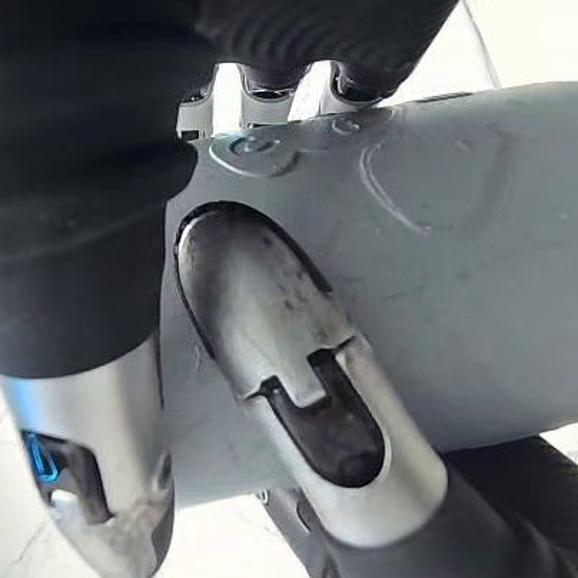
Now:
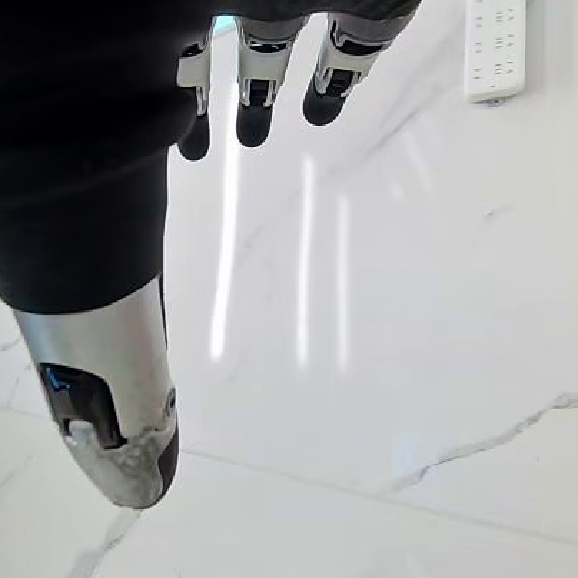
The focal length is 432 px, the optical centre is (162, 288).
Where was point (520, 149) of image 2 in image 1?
hidden
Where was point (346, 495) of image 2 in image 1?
hidden
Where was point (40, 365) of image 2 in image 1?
on the gripper
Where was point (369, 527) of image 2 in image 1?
hidden
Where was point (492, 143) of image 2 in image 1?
hidden
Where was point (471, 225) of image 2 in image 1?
hidden
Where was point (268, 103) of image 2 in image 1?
moved
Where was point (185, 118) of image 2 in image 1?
on the gripper
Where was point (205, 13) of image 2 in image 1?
on the gripper
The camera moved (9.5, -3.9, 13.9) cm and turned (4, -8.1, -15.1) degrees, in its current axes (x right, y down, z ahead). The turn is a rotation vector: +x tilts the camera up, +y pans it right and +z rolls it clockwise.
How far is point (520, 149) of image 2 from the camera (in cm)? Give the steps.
Same point in image 1: hidden, so can't triangulate
Estimated depth ≈ 58.9 cm
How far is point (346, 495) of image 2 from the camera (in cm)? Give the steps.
Same point in image 1: hidden, so can't triangulate
Estimated depth ≈ 63.6 cm
